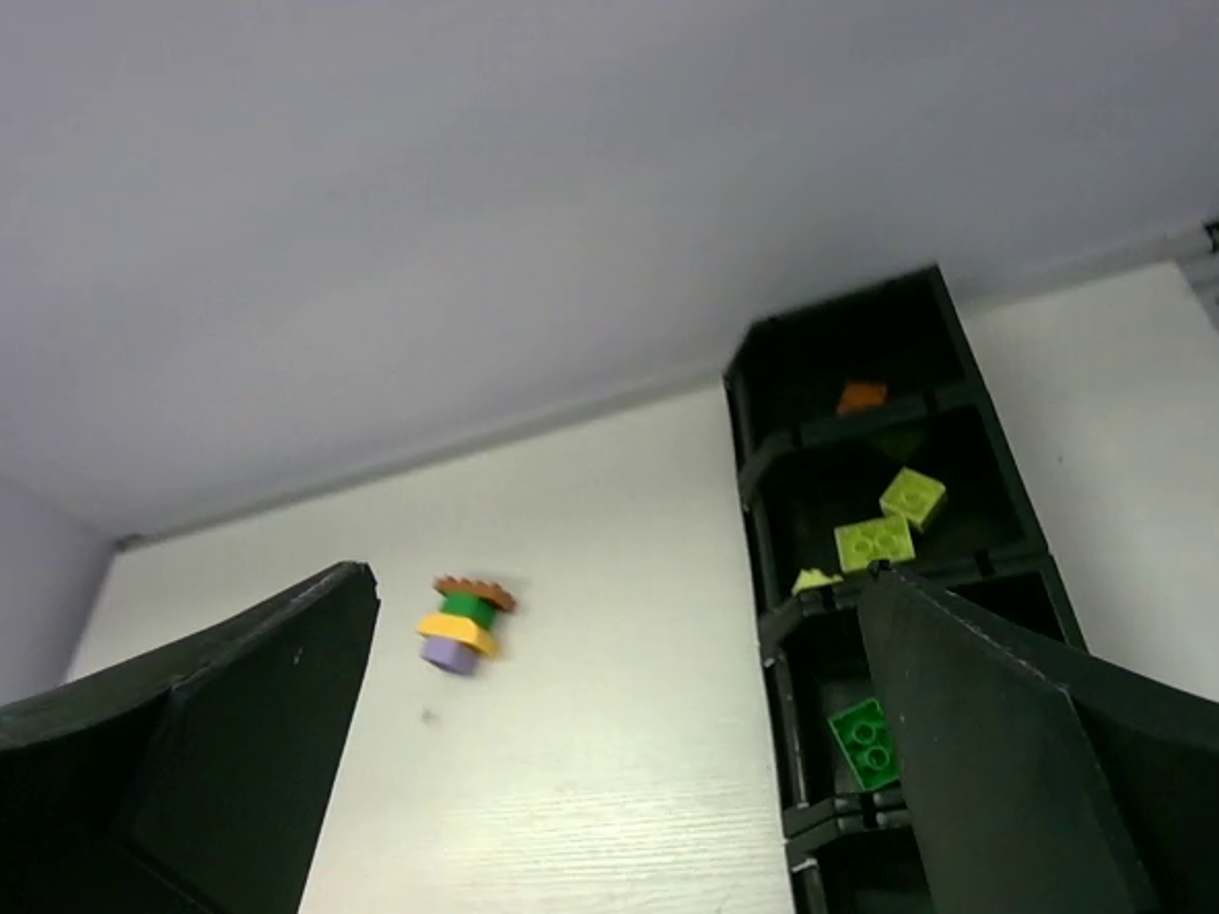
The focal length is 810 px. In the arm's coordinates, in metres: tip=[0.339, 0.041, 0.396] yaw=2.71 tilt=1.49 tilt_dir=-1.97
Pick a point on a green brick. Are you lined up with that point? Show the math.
Green brick: pixel (878, 540)
Spot straight below the gripper: (903, 894)
Error right in the picture ≈ 0.028 m, after correcting for the viewing angle (in raw pixels, the point is left of the landing spot)
Error up in the picture ≈ 0.208 m
Picture right, in the arm's axes = (cos(yaw), sin(yaw)) = (cos(2.71), sin(2.71)) = (-0.908, 0.418)
Picture up, in the arm's axes = (-sin(yaw), cos(yaw)) = (-0.418, -0.908)
Move = error right × picture right + error up × picture up = 0.028 × (-0.908, 0.418) + 0.208 × (-0.418, -0.908) = (-0.112, -0.177) m
New position = tip + move = (0.339, 0.041) + (-0.112, -0.177) = (0.227, -0.136) m
Length of the move = √((-0.112)² + (-0.177)²) = 0.209 m
Lined up (within 0.02 m)? 0.209 ≥ 0.02, so no
